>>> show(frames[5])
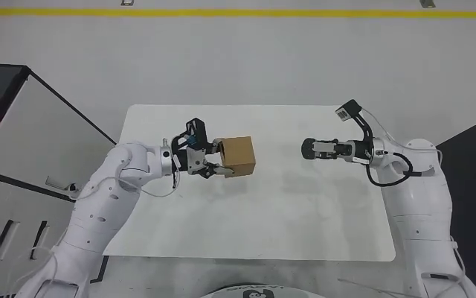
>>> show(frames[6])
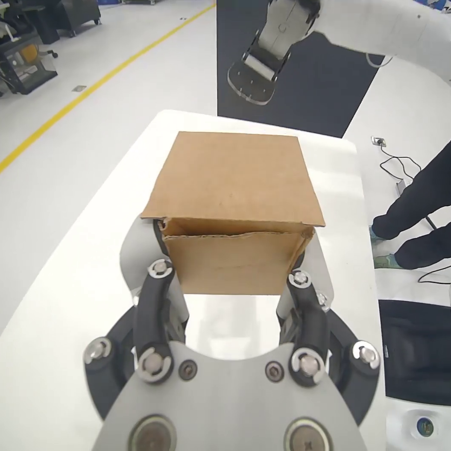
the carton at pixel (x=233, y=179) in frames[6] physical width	84 mm
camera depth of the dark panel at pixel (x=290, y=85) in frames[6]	980 mm
